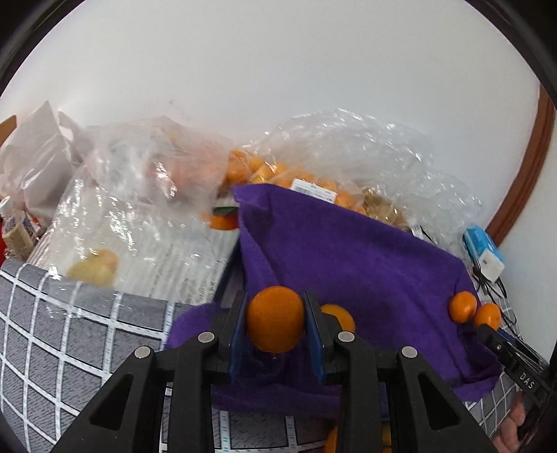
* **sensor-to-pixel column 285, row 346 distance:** 3.9 inches
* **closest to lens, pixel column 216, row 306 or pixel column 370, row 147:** Pixel column 216, row 306
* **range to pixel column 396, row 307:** 7.5 inches
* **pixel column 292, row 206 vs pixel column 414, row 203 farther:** Pixel column 414, row 203
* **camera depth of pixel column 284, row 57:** 9.2 inches
